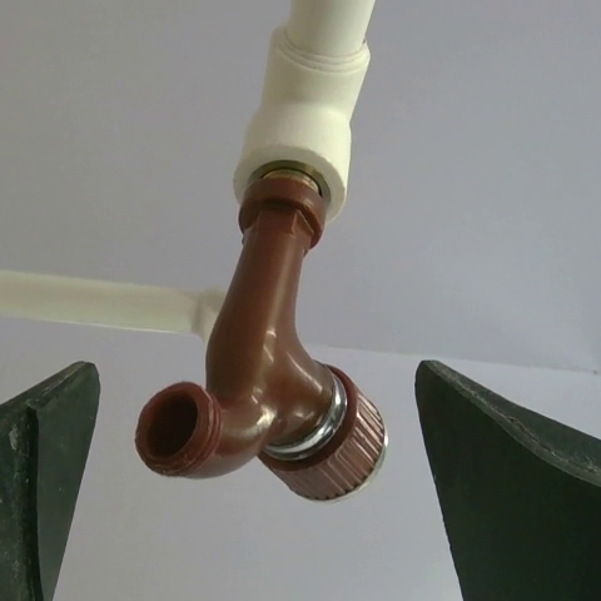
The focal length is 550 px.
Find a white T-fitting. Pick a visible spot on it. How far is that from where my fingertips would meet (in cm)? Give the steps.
Where the fingertips would meet: pixel (256, 365), depth ~ 15.0 cm
White T-fitting: pixel (307, 115), depth ~ 17.4 cm
Ahead = object depth - fingertip depth = 17.4 - 15.0 = 2.4 cm
Right of the fingertips ~ 1.6 cm
Down from the fingertips ~ -7.7 cm
Total distance = sqrt(ahead**2 + right**2 + down**2) = sqrt(2.4**2 + 1.6**2 + (-7.7)**2) = 8.2 cm
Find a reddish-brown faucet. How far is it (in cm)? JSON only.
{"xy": [272, 376], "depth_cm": 13.8}
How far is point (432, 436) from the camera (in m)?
0.130
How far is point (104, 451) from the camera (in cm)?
57.7
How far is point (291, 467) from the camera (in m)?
0.155
